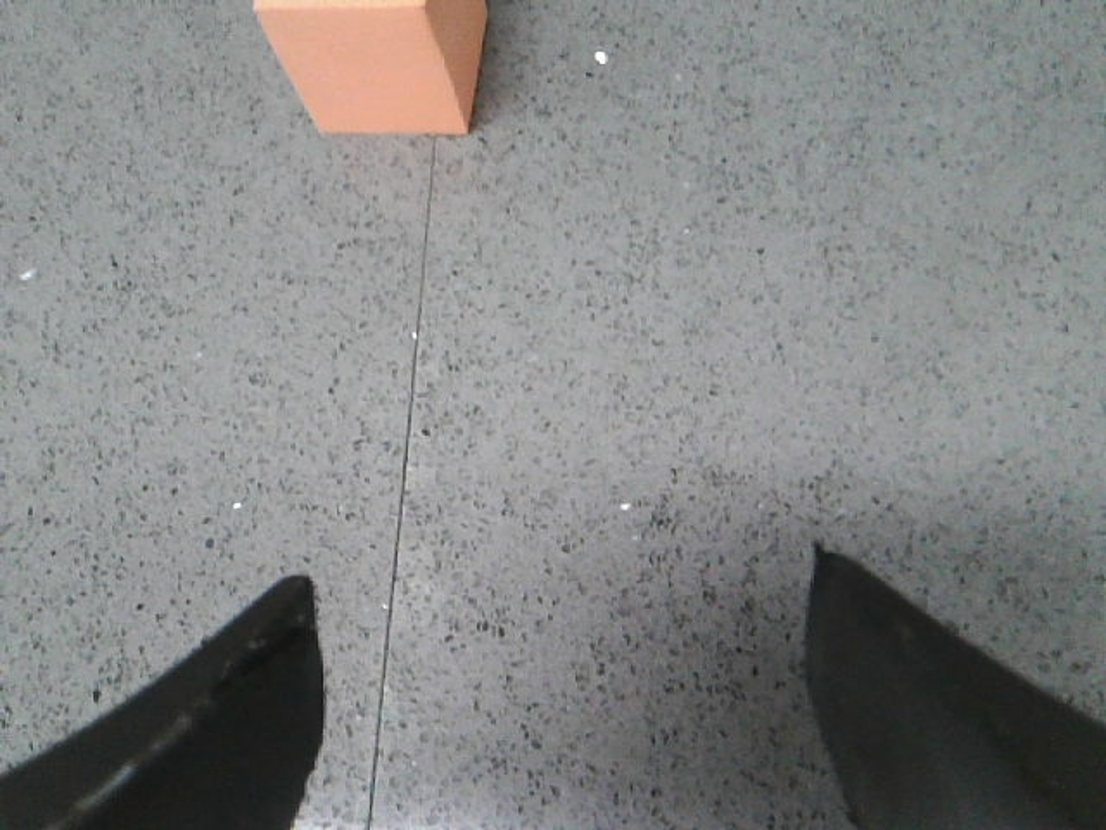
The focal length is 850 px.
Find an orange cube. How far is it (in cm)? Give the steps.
Pixel: (367, 59)
Endpoints: (282, 67), (481, 67)
Apparent span = 481 - 282 = 199 px
True span ≈ 7.5 cm
Distance from the camera = focal length · true span / apparent span = 850 · 7.5 / 199 = 32.0 cm
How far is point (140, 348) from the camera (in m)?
0.31
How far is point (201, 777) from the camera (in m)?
0.08
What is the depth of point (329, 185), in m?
0.33
